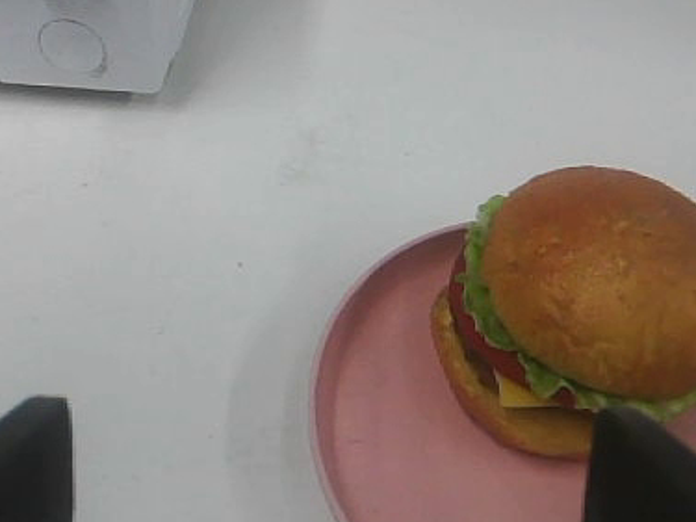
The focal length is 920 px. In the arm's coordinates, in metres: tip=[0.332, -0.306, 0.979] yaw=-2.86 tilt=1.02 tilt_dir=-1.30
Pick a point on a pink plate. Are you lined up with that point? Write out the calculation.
Pink plate: pixel (396, 504)
Spot straight below the gripper: below the image
Gap right in the image ≈ 0.030 m
Gap up in the image ≈ 0.089 m
Image right, in the arm's axes = (cos(yaw), sin(yaw)) = (cos(-2.86), sin(-2.86)) = (-0.961, -0.278)
Image up, in the arm's axes = (-sin(yaw), cos(yaw)) = (0.278, -0.961)
Move = gap right × image right + gap up × image up = 0.030 × (-0.961, -0.278) + 0.089 × (0.278, -0.961) = (-0.004, -0.094) m
Goal = tip + move = (0.332, -0.306) + (-0.004, -0.094) = (0.328, -0.400) m
Length of the move = √((-0.004)² + (-0.094)²) = 0.094 m
Lined up (within 0.02 m)? 0.094 ≥ 0.02, so no
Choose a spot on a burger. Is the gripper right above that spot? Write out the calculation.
Burger: pixel (591, 313)
Spot straight below the gripper: below the image
Gap right in the image ≈ 0.097 m
Gap up in the image ≈ 0.131 m
Image right, in the arm's axes = (cos(yaw), sin(yaw)) = (cos(-2.86), sin(-2.86)) = (-0.961, -0.278)
Image up, in the arm's axes = (-sin(yaw), cos(yaw)) = (0.278, -0.961)
Move = gap right × image right + gap up × image up = 0.097 × (-0.961, -0.278) + 0.131 × (0.278, -0.961) = (-0.057, -0.153) m
Goal = tip + move = (0.332, -0.306) + (-0.057, -0.153) = (0.275, -0.459) m
Length of the move = √((-0.057)² + (-0.153)²) = 0.163 m
Lined up (within 0.02 m)? 0.163 ≥ 0.02, so no
